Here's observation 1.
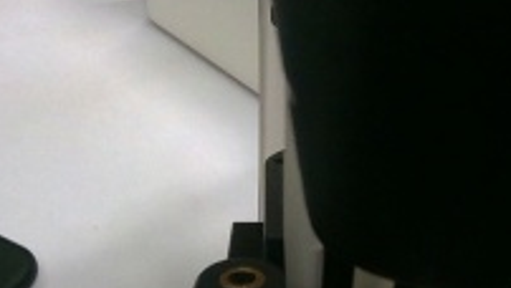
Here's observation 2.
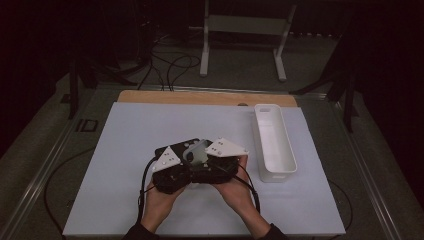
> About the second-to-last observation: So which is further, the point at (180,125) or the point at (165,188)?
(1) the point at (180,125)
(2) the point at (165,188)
1
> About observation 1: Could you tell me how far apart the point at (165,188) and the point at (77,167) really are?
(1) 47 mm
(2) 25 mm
1
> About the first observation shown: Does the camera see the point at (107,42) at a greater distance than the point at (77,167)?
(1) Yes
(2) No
1
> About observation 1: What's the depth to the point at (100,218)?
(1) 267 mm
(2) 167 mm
1
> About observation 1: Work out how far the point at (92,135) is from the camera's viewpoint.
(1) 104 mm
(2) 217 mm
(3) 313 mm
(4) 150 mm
3
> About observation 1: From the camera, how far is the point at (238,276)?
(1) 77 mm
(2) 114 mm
1
